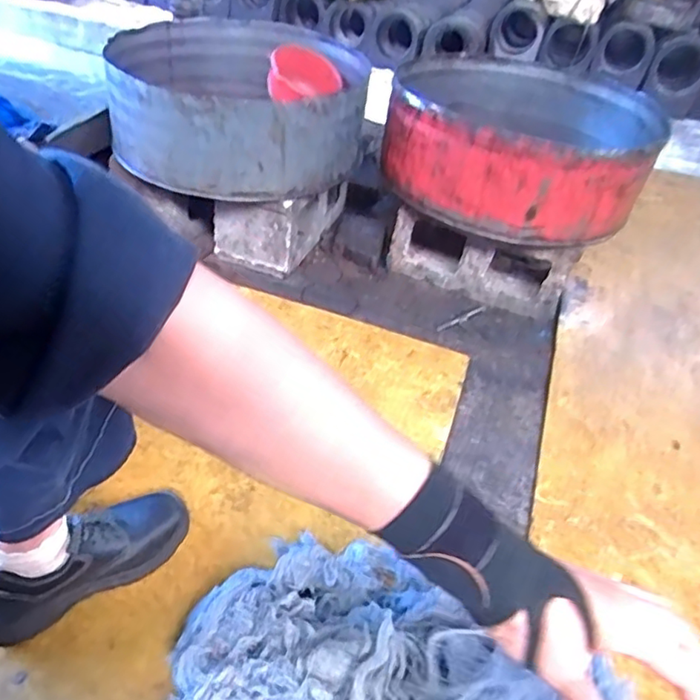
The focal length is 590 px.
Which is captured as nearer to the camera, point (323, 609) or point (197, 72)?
point (323, 609)

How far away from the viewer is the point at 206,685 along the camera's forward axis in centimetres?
59.4

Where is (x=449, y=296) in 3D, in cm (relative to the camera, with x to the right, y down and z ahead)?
(21.5, -11.6, 131.7)

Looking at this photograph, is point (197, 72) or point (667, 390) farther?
point (197, 72)

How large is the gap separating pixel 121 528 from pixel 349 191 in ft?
3.79

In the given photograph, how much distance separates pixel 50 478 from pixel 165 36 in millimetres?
1312

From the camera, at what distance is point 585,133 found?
56.91 inches

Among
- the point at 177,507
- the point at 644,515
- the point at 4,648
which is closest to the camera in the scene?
the point at 4,648

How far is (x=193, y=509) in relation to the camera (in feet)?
2.81

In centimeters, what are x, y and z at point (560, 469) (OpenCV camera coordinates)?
(33.4, 19.1, 96.4)

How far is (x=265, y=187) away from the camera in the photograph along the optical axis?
1.17 m

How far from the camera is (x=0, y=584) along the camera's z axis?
0.63m

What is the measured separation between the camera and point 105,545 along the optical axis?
70.0cm

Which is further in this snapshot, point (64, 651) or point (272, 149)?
point (272, 149)

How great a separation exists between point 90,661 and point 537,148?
3.296 feet

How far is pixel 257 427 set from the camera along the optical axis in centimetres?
28.4

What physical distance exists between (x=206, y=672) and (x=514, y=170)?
896 mm

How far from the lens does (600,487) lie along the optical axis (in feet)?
3.13

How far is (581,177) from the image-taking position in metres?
1.06

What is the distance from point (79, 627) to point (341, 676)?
13.88 inches

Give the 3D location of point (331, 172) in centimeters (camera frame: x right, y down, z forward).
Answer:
(-4.0, -36.9, 124.2)

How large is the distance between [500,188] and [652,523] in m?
0.61

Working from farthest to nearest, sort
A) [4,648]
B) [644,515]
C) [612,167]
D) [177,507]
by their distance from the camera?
[612,167]
[644,515]
[177,507]
[4,648]
